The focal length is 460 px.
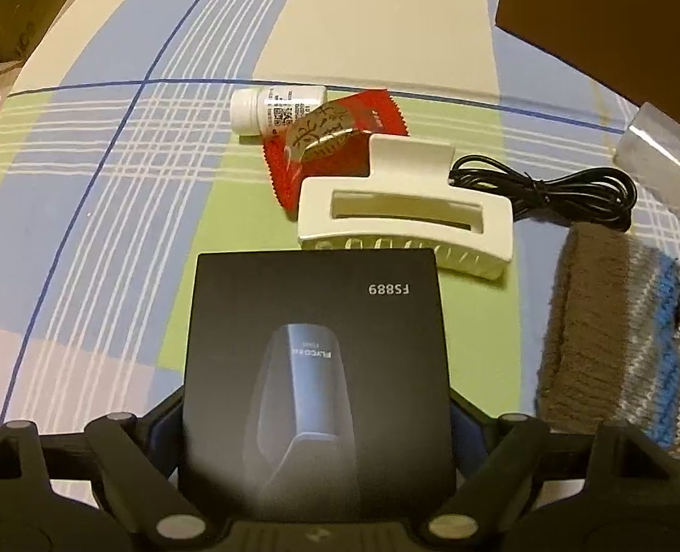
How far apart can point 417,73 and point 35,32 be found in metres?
1.068

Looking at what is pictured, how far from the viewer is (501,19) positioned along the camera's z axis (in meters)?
0.268

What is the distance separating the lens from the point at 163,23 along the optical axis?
28.9 cm

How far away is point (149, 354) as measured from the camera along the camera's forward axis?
18.0 cm

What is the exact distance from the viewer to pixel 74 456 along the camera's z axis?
81 millimetres

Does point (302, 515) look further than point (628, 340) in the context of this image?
No

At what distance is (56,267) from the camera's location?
20.0 centimetres

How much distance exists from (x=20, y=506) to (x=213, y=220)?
169 mm

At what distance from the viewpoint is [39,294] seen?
19.3cm

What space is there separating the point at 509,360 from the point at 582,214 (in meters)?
0.083

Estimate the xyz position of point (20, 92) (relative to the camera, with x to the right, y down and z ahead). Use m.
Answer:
(-0.237, -0.140, 0.268)

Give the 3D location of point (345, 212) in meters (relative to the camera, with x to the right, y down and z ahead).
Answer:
(0.002, -0.026, 0.185)

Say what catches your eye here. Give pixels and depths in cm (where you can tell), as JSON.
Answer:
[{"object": "white pill bottle", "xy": [274, 111], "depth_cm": 21.6}, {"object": "coiled black cable", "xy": [547, 192]}, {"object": "striped knit sleeve", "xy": [660, 347], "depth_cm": 15.0}, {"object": "red packet", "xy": [330, 135], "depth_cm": 19.4}]

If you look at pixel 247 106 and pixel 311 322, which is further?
pixel 247 106

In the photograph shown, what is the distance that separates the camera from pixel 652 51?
8.19 inches

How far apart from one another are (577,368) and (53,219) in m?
0.255

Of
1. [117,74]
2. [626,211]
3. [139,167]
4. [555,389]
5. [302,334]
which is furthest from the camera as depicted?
[117,74]

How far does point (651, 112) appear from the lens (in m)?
0.217
